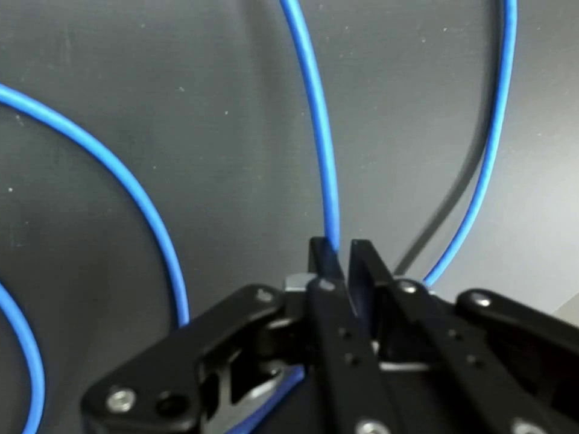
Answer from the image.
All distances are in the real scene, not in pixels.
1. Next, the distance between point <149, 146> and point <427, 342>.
~14.1cm
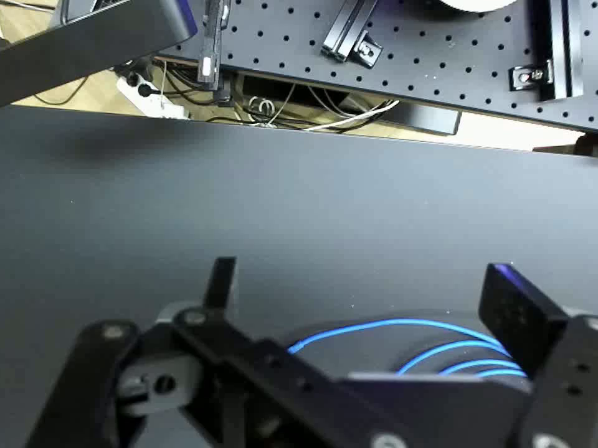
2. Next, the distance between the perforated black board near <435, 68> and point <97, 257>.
~47.5cm
